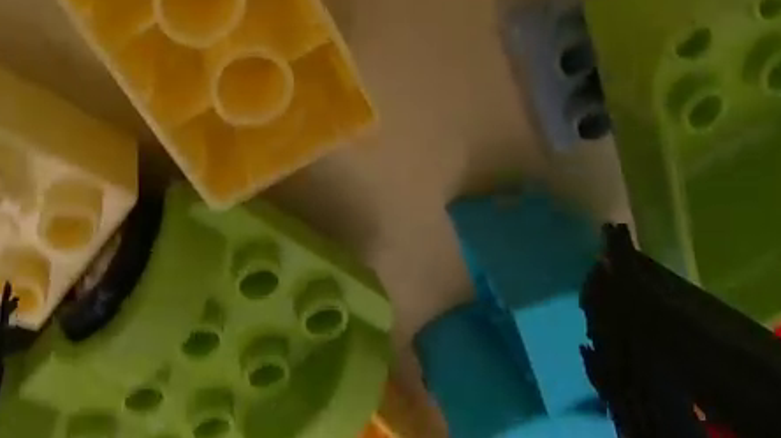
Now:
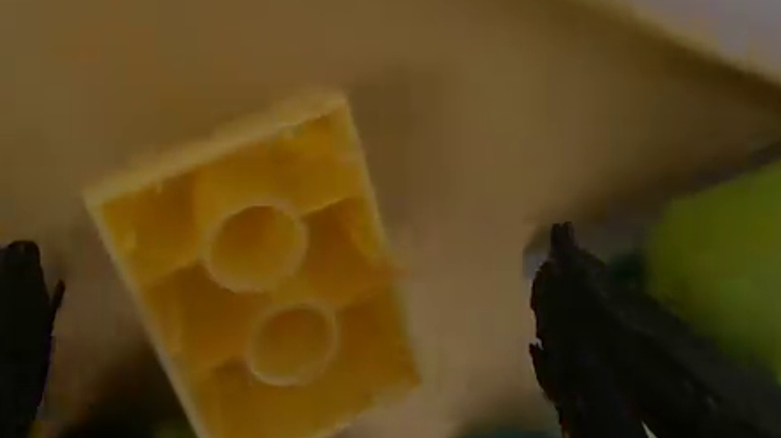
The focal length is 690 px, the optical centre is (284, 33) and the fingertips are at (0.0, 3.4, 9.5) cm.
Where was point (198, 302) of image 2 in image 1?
[168, 59]
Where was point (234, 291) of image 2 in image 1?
[187, 44]
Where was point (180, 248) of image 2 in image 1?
[138, 13]
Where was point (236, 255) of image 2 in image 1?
[188, 15]
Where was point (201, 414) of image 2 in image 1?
[183, 154]
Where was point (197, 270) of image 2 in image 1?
[157, 30]
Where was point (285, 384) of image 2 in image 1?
[250, 124]
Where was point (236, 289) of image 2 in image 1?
[188, 43]
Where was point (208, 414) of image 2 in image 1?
[191, 154]
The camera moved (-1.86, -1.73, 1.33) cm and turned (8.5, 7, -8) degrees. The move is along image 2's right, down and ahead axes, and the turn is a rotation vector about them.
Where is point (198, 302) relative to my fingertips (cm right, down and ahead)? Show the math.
Match in image 1: (168, 59)
Lens distortion: small
With the camera's turn undone = (168, 59) rotated by (-8.5, -7, 8) degrees = (67, 142)
Disparity in y = 142 - 302 = -160 px
Pixels from centre = 142 - 33 = 109 px
Depth = (focal length * move down - pixels from centre * move ahead) / disparity = (690 * (-1.73) - 109 * 1.33) / (-160) = (-1193.7 - 144.97) / (-160) = -1338.67 / (-160) = 8.4 cm
Right of the camera = (x - centre x) * depth / focal length = (198 - 284) * 8.4 / 690 = -1.0 cm
Down from the camera = (y - centre y) * depth / focal length = (302 - 33) * 8.4 / 690 = 3.3 cm
Offset = (right, down, depth) - fingertips = (-1.0, 3.3, 8.4) - (0.0, 3.4, 9.5) = (-1.0, -0.1, -1.1) cm
Would closing now pinch that exact spot? yes
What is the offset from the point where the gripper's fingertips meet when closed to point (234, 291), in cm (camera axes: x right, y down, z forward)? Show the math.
Match in image 1: (187, 44)
Lens distortion: small
With the camera's turn undone = (187, 44) rotated by (-8.5, -7, 8) degrees = (90, 129)
Disparity in y = 129 - 291 = -162 px
Pixels from centre = 129 - 33 = 96 px
Depth = (focal length * move down - pixels from centre * move ahead) / disparity = (690 * (-1.73) - 96 * 1.33) / (-162) = (-1193.7 - 127.68) / (-162) = -1321.38 / (-162) = 8.2 cm
Right of the camera = (x - centre x) * depth / focal length = (234 - 284) * 8.2 / 690 = -0.6 cm
Down from the camera = (y - centre y) * depth / focal length = (291 - 33) * 8.2 / 690 = 3.1 cm
Offset = (right, down, depth) - fingertips = (-0.6, 3.1, 8.2) - (0.0, 3.4, 9.5) = (-0.6, -0.3, -1.3) cm
Would closing now pinch that exact spot? yes
